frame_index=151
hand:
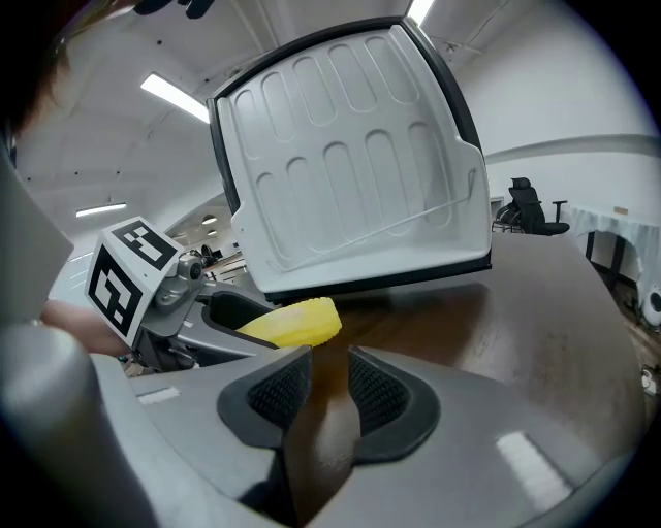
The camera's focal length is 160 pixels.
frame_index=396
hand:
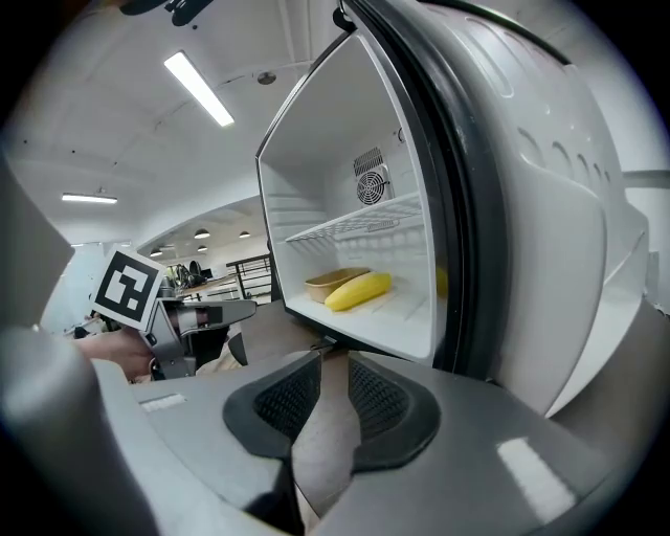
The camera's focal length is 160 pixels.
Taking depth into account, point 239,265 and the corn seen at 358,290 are 130.8in apart.
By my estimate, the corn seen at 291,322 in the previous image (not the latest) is 5.6in from the camera.
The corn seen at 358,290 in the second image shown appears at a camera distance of 12.2in.
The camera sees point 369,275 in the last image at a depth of 13.1in.
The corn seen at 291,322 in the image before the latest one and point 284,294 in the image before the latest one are 5.1in apart.
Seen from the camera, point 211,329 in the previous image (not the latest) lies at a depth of 4.2in.
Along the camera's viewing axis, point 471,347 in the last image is 3.0in out.
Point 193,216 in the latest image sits 105.3in from the camera.
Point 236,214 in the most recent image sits 143.8in from the camera.
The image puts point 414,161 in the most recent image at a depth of 4.4in.
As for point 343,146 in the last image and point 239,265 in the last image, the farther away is point 239,265 in the last image.
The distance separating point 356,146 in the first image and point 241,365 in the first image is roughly 10.3in.
